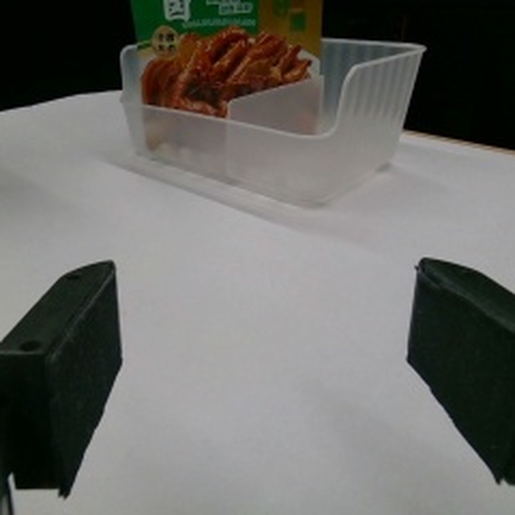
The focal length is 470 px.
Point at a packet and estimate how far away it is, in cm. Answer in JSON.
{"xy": [224, 48], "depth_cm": 38.4}
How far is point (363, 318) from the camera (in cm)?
22.7
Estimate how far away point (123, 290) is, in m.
0.254
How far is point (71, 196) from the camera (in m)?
0.366
